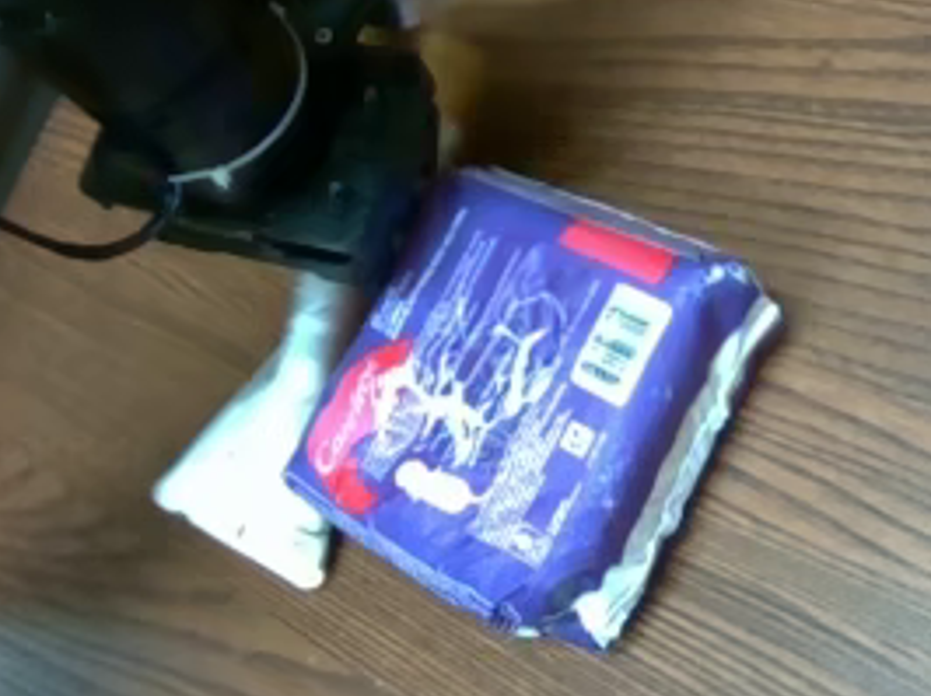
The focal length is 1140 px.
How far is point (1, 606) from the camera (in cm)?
52.0
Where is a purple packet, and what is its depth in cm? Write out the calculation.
Pixel: (544, 365)
Opposite edges: (436, 589), (624, 213)
Span in pixels = √((624 - 436)² + (589 - 213)²) = 420 px
Actual span ≈ 12.9 cm
Depth = focal length × actual span / span in pixels = 1140 × 12.9 / 420 = 35.0 cm
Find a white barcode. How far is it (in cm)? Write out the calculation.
Pixel: (631, 327)
Opposite edges: (596, 394), (646, 294)
Span in pixels = √((646 - 596)² + (394 - 294)²) = 112 px
Actual span ≈ 3.3 cm
Depth = focal length × actual span / span in pixels = 1140 × 3.3 / 112 = 33.6 cm
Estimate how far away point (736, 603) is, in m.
0.362
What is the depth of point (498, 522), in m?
0.341
